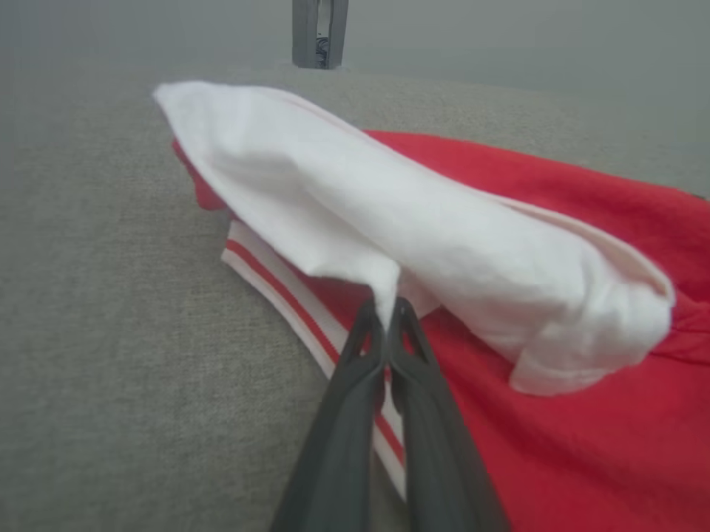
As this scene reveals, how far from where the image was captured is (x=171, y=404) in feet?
0.34

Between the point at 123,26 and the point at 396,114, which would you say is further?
the point at 123,26

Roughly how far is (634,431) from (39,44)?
657 millimetres

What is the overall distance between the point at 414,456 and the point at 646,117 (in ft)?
1.34

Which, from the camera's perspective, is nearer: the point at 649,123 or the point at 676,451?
the point at 676,451

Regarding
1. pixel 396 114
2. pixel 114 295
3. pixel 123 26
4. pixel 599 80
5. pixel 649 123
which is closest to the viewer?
pixel 114 295

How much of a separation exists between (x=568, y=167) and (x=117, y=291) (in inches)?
6.25

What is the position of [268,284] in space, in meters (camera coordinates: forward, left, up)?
(0.125, 0.029, -0.006)

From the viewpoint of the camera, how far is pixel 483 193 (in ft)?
0.33

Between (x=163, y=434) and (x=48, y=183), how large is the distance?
118 mm

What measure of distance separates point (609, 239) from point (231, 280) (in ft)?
0.39

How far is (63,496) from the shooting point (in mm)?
89

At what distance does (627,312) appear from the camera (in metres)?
0.08

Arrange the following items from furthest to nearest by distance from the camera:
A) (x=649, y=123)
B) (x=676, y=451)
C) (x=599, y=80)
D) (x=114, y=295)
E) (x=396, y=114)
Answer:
(x=599, y=80), (x=649, y=123), (x=396, y=114), (x=114, y=295), (x=676, y=451)

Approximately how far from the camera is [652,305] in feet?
0.26

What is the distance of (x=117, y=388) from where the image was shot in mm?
106

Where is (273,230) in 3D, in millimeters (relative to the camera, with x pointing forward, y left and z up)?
(99, 21, 9)

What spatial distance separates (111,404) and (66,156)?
0.12 m

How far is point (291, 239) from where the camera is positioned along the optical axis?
9.9 centimetres

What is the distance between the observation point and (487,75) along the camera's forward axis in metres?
0.57

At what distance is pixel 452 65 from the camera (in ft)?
1.81

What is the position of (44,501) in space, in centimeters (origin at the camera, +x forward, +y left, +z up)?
(8.8, 7.5, -5.7)

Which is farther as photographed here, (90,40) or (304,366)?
(90,40)
